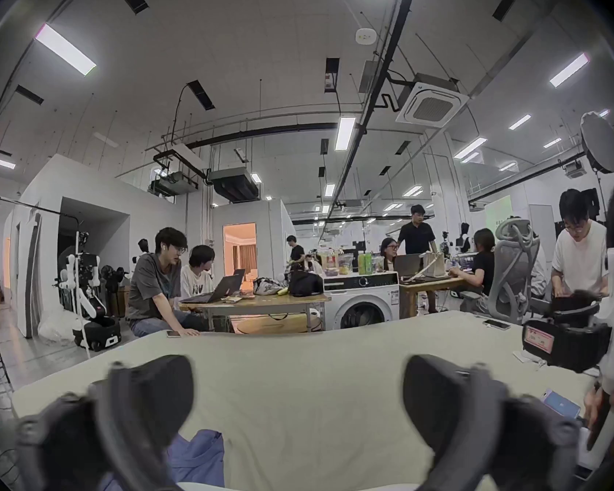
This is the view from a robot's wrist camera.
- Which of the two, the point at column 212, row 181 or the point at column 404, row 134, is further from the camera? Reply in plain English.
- The point at column 404, row 134 sits farther back.
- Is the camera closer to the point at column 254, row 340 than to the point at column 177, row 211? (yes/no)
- Yes.
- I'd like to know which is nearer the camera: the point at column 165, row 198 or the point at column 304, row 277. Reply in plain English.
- It looks like the point at column 304, row 277 is nearer.
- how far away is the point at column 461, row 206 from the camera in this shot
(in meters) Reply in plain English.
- Maybe 5.45 m.
